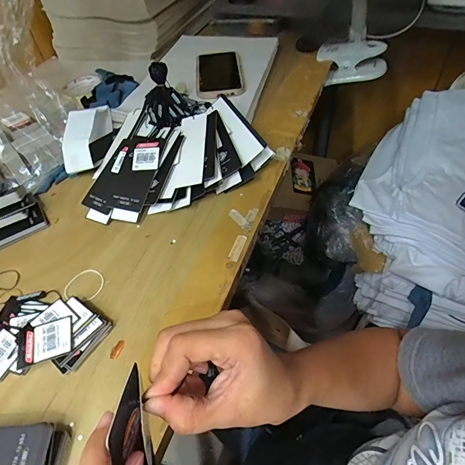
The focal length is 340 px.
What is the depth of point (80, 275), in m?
0.366
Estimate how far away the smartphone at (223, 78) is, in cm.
60.6
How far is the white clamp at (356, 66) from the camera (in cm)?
67.9
